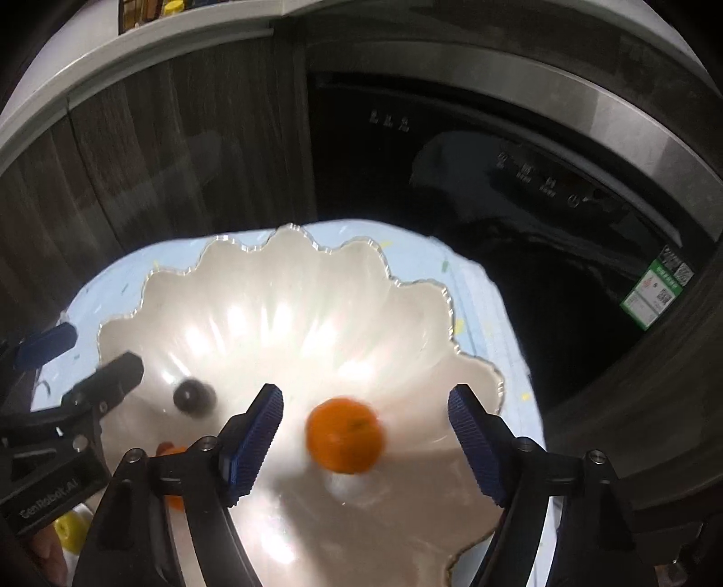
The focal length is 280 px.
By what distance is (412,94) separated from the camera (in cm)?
24.9

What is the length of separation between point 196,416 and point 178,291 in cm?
10.1

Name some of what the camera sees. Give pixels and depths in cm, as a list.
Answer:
- bowl (294, 289): 20.6 cm
- blurred orange (345, 434): 13.9 cm
- dark grape (194, 396): 15.9 cm

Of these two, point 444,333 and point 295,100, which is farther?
point 295,100

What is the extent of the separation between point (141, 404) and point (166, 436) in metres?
0.033

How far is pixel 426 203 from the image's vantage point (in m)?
0.347

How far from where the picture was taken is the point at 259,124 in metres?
0.393

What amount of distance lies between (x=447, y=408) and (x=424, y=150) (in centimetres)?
29.2

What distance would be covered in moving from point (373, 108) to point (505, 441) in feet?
1.286

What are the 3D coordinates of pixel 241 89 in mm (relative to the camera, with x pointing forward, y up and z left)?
(321, 374, 208)

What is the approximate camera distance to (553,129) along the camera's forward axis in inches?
6.43

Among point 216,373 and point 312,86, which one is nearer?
point 216,373

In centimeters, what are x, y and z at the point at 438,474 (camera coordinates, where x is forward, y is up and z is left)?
(13.0, -9.0, -4.1)

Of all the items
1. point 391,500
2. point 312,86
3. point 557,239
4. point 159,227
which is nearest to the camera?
point 391,500

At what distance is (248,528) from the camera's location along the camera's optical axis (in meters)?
0.125

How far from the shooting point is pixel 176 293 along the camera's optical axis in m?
0.190

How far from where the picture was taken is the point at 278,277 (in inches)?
8.11

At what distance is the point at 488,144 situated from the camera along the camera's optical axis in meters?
0.226
